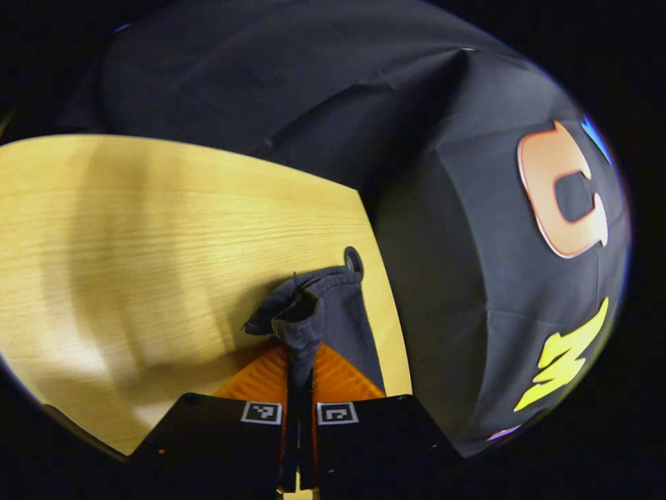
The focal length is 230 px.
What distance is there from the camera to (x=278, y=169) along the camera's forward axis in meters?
0.224

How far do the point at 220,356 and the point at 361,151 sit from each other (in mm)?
450

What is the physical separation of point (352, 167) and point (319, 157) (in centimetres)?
8.3

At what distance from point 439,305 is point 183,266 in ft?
1.355

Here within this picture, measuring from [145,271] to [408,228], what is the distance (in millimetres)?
390

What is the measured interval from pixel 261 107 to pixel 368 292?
0.445 metres

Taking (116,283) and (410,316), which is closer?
(116,283)

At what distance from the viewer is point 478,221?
32.1 centimetres

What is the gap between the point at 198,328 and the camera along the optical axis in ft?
0.347

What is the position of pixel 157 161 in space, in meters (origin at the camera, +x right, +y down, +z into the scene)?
(-0.118, -0.071, 0.105)

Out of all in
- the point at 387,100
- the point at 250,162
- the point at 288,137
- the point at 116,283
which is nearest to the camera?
the point at 116,283

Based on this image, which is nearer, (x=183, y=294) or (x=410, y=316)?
(x=183, y=294)

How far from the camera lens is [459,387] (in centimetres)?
37.1

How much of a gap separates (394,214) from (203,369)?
390 mm

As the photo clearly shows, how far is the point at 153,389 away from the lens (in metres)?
0.065

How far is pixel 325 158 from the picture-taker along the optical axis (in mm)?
454

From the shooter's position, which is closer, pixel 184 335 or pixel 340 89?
pixel 184 335

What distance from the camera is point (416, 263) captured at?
0.393 meters

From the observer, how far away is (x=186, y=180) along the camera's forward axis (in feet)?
0.410

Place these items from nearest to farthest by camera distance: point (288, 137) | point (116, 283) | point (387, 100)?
point (116, 283) → point (387, 100) → point (288, 137)

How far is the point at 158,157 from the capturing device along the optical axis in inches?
4.20

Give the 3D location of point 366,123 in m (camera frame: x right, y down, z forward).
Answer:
(0.077, -0.291, 0.385)

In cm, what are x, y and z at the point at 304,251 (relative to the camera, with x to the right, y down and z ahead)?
(-2.8, 0.1, 21.8)
